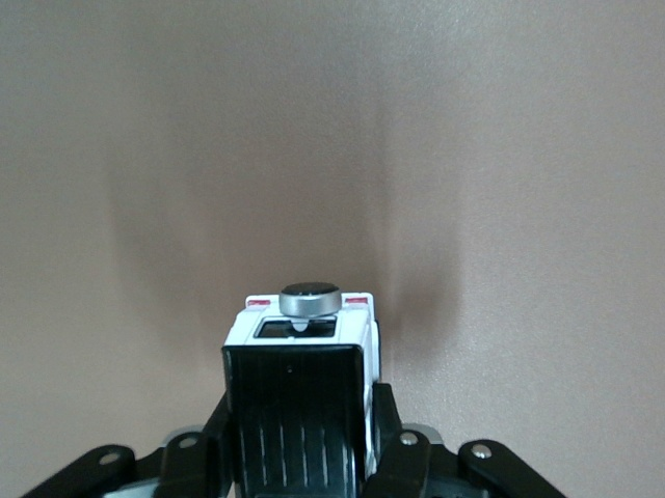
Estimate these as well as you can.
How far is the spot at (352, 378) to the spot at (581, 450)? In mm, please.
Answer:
115 mm
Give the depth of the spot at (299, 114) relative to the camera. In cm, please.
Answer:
15.8 cm
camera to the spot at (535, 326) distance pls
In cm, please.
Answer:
15.9 cm
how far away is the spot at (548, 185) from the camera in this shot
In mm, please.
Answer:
152 mm
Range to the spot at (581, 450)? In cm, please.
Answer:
16.4 cm
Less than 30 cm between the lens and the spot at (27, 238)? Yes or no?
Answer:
yes
